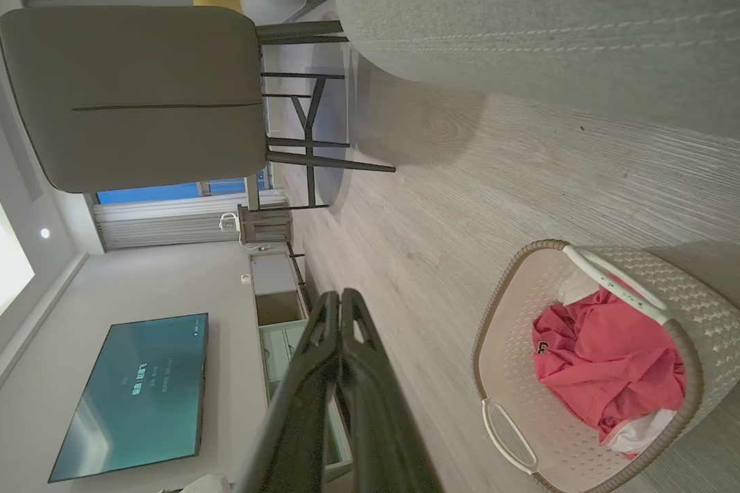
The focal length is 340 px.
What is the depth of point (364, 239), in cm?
139.2
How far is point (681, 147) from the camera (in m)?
0.352
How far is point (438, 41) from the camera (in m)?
0.244
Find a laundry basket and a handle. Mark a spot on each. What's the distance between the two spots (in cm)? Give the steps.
Laundry basket: at (541, 436), depth ≈ 45.9 cm
Handle: at (593, 261), depth ≈ 33.6 cm
Gap across the image ≈ 25.2 cm
Depth gap = 45.9 - 33.6 = 12.3 cm
Distance = √(gap across the image² + depth gap²) = √(25.2² + 12.3²) = 28.0 cm
